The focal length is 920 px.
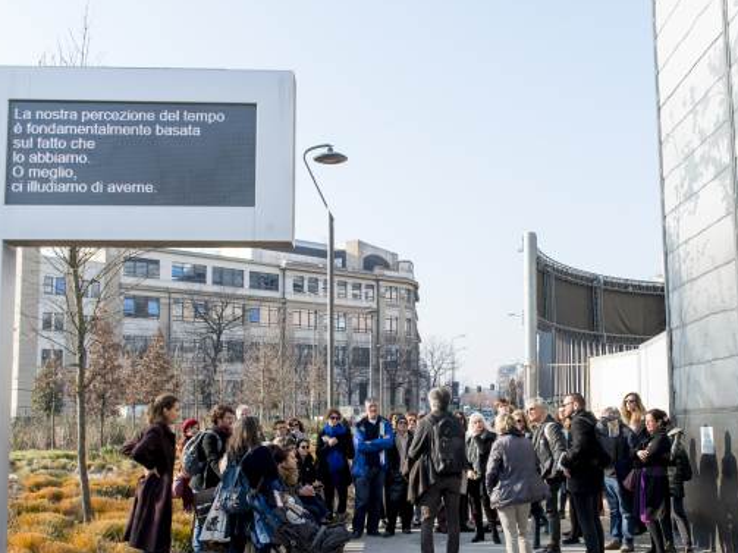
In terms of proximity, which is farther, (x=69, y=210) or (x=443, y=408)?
(x=443, y=408)

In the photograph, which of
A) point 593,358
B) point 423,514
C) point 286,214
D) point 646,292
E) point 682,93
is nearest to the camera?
point 286,214

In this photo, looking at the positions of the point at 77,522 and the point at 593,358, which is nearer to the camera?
the point at 77,522

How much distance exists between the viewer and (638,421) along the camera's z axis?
35.8ft

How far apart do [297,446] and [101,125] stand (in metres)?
5.76

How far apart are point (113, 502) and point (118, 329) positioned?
199ft

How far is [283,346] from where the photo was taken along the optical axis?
58.9 metres

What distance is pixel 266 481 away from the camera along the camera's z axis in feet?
26.3

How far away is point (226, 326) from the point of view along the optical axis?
3043 inches

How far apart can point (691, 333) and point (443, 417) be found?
3.96 m

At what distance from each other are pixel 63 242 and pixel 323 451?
6425 millimetres

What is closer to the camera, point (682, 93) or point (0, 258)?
point (0, 258)

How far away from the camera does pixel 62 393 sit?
38551 millimetres

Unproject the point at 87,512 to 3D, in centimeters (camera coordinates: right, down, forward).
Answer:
(-372, 314, 1244)

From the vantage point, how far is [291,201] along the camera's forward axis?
7475 mm

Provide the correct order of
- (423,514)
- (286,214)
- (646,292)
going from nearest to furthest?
(286,214), (423,514), (646,292)

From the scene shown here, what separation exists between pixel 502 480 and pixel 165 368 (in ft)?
126

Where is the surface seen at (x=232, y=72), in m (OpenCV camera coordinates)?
(-1.10, -1.65, 7.69)

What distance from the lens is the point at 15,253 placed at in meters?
7.91

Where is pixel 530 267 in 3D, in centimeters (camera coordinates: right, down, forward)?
(341, -19, 1932)

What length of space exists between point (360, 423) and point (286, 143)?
6361mm

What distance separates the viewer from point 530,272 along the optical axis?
63.5ft

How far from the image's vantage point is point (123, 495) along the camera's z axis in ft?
55.4
